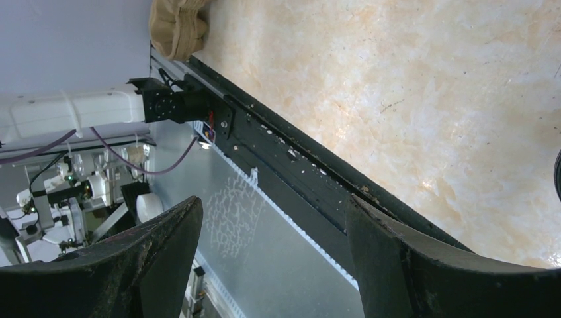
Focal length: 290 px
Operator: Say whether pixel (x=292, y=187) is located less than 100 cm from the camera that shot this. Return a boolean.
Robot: true
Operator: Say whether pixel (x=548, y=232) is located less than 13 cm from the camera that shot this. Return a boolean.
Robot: false
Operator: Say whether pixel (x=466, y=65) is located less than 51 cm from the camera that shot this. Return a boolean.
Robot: true
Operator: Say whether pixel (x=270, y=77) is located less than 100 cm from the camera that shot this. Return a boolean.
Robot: true
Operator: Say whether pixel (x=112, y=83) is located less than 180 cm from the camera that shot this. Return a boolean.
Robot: true
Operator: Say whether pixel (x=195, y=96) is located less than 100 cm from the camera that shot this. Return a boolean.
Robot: true
